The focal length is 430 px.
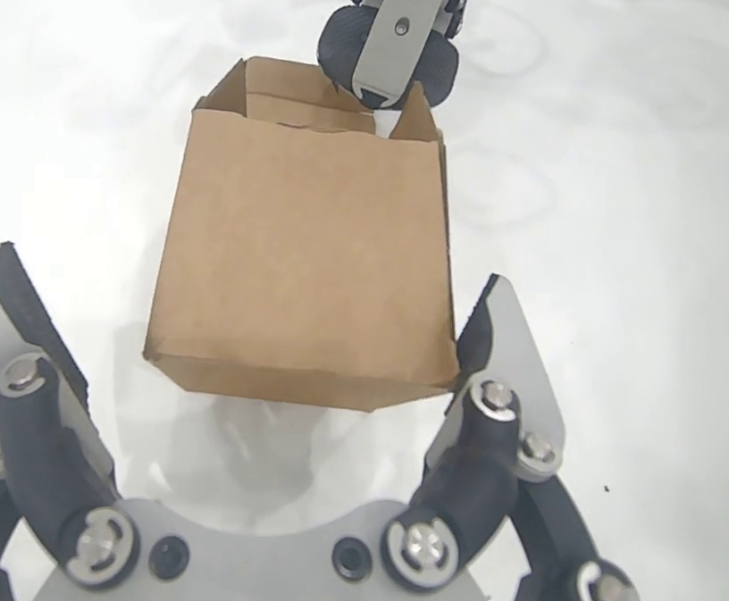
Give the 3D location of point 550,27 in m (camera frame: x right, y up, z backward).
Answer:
(0.132, 0.191, -0.309)

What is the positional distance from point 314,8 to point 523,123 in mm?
150

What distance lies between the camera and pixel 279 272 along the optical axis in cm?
10.5

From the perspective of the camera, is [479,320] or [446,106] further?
[446,106]

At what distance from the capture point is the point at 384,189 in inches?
4.80

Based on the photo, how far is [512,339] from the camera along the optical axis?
0.357 feet

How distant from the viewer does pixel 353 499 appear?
17.8 cm

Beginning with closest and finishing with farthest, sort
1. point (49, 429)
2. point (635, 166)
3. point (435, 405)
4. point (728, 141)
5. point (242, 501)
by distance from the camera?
1. point (49, 429)
2. point (242, 501)
3. point (435, 405)
4. point (635, 166)
5. point (728, 141)

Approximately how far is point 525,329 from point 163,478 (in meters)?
0.139

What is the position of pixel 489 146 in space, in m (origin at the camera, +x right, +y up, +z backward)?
(0.071, 0.089, -0.258)

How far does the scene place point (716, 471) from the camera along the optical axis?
22.7cm

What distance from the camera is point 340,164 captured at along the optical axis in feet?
0.395

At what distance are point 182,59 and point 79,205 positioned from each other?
4.35 inches

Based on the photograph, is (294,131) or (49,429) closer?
(49,429)

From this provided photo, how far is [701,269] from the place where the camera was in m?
0.266

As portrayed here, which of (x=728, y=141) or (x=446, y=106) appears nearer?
(x=446, y=106)

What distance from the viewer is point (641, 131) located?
0.960 feet

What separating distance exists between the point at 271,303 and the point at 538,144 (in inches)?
8.92

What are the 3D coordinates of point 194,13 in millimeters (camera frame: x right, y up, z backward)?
(-103, 180, -235)

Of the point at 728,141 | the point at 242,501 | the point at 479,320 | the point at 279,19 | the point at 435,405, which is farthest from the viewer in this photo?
the point at 728,141

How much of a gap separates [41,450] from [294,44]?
259 millimetres

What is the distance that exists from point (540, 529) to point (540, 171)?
0.219 m

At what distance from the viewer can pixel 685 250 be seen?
0.877 ft
